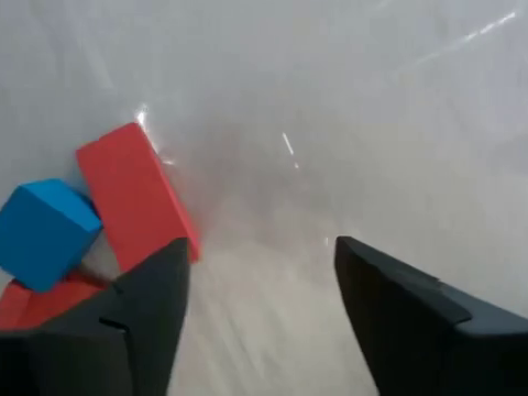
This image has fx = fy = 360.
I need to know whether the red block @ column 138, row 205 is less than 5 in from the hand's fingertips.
yes
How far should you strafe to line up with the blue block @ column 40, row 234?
left by 7.9 cm
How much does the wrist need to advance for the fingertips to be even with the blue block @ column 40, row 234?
1.5 cm
